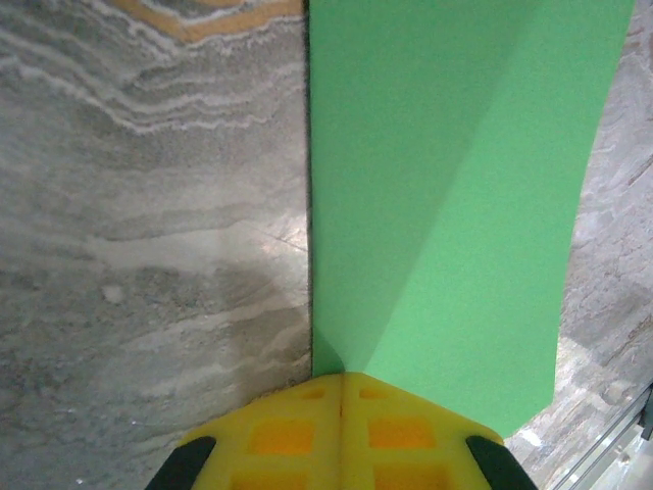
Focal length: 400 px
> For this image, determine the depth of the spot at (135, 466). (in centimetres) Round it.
7
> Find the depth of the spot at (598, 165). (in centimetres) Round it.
13
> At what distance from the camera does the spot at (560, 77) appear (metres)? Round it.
0.10
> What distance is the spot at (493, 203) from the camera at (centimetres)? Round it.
10
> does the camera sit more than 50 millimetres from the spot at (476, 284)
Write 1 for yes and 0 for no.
1
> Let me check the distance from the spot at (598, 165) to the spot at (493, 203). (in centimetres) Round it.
5
